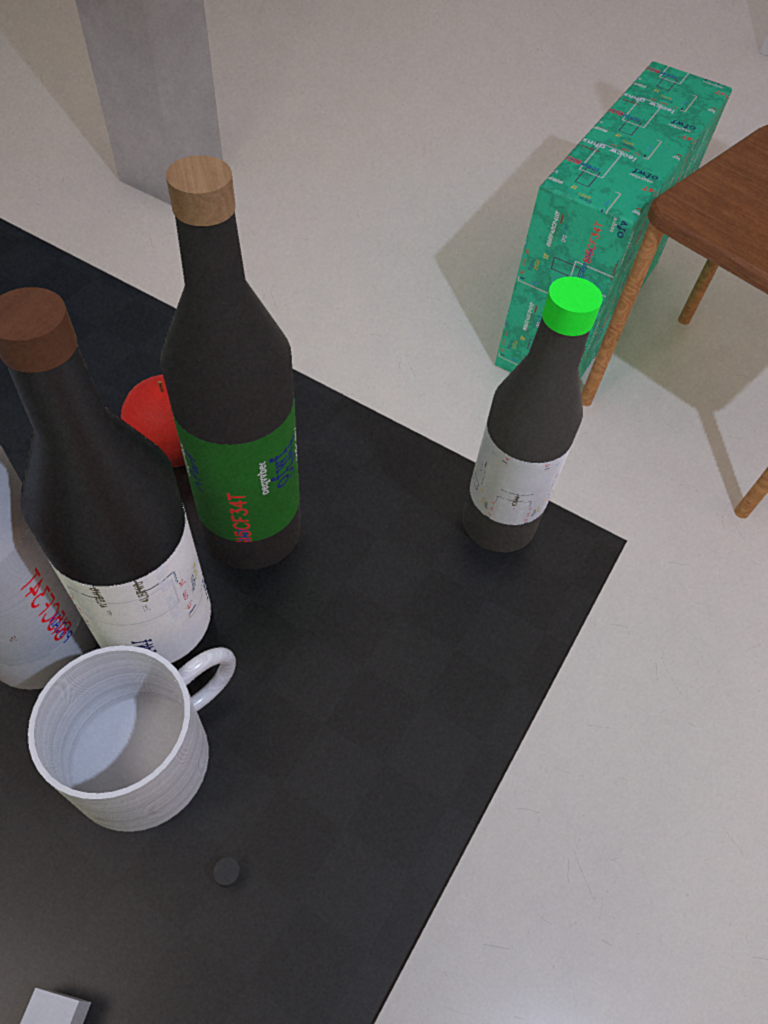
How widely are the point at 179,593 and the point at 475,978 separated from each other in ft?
2.779

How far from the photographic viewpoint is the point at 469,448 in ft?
5.001

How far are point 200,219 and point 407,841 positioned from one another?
0.378m

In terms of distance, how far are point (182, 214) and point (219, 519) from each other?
225mm

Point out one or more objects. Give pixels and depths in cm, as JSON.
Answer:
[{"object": "bottle", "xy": [229, 380], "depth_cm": 42.0}]

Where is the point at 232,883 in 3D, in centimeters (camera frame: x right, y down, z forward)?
(-8.9, 21.9, 45.1)

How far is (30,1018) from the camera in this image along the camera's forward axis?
39.7cm

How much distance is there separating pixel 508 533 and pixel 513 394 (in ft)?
0.437

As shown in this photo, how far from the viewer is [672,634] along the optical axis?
1321 millimetres

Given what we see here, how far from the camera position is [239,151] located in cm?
204.8

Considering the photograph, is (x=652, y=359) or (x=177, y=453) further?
(x=652, y=359)

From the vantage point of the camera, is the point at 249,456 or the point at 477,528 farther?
the point at 477,528

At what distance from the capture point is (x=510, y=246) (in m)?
1.892

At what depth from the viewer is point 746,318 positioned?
1.795m

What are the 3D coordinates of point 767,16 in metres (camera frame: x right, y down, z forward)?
(1.356, -1.752, 2.706)

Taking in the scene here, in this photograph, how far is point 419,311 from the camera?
1740mm

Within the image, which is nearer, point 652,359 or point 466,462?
point 466,462

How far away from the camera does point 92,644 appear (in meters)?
0.533
